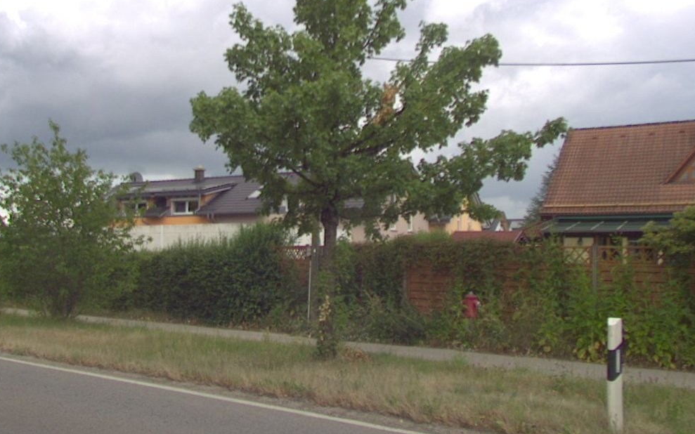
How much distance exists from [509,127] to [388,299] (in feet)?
22.0

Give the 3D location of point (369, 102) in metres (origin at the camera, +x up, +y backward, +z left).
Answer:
(1.52, -9.79, -0.28)

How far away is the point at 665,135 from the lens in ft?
113

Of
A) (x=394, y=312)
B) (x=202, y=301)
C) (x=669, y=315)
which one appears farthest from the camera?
(x=202, y=301)

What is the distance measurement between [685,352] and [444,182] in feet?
17.5

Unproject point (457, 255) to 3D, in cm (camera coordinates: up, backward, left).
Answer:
(-76, -1480, -219)

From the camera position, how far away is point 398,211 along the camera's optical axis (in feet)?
33.6

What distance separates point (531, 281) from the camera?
1405cm

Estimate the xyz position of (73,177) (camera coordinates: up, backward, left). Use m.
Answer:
(0.75, -12.83, 5.23)

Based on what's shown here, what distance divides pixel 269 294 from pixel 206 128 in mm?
8546

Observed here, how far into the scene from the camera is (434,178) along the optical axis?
31.6 feet

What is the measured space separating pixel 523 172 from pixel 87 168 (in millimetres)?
7597

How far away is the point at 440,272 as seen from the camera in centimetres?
1509

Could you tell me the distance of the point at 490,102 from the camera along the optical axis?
8713 millimetres

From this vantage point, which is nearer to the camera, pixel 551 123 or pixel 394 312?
pixel 551 123

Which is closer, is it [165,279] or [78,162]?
[78,162]

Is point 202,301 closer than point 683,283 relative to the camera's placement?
No

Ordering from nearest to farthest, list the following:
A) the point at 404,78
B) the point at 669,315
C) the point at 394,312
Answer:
the point at 404,78, the point at 669,315, the point at 394,312

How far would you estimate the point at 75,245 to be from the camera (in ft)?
46.2

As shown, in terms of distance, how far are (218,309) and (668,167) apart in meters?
22.5

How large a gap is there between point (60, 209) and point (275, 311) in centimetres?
578

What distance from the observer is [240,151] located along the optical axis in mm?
9064

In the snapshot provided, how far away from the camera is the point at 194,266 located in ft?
57.7
